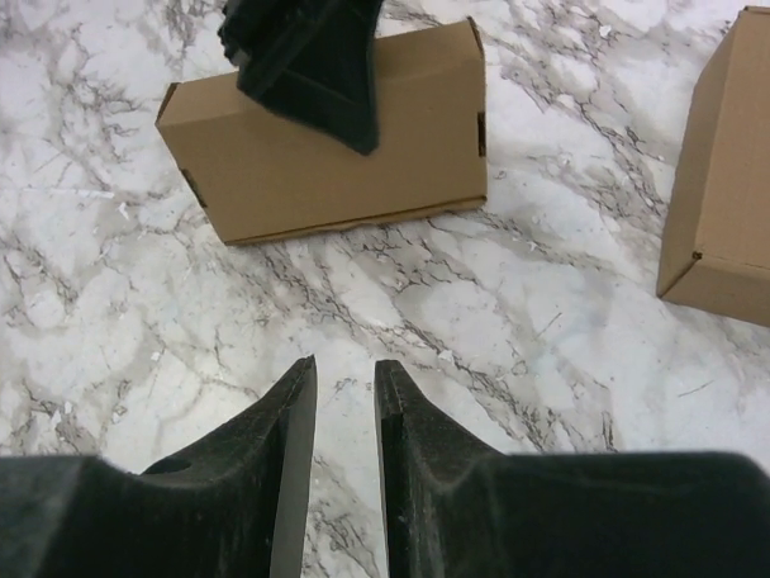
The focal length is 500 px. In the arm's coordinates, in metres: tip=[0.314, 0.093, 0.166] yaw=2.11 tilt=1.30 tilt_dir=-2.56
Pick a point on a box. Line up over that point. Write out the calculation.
Box: pixel (716, 247)
Going straight down, the gripper lands at: (397, 442)
Offset right in the image ≈ 0.169 m
Offset up in the image ≈ 0.080 m
Image right, in the arm's axes = (cos(yaw), sin(yaw)) = (cos(2.11), sin(2.11)) = (-0.513, 0.858)
Image up, in the arm's axes = (-sin(yaw), cos(yaw)) = (-0.858, -0.513)
Move = offset right × image right + offset up × image up = 0.169 × (-0.513, 0.858) + 0.080 × (-0.858, -0.513) = (-0.155, 0.104) m
Target = tip + move = (0.314, 0.093) + (-0.155, 0.104) = (0.159, 0.197) m
Distance to move = √((-0.155)² + 0.104²) = 0.187 m
Lined up to begin with (within 0.02 m)? 0.187 ≥ 0.02, so no
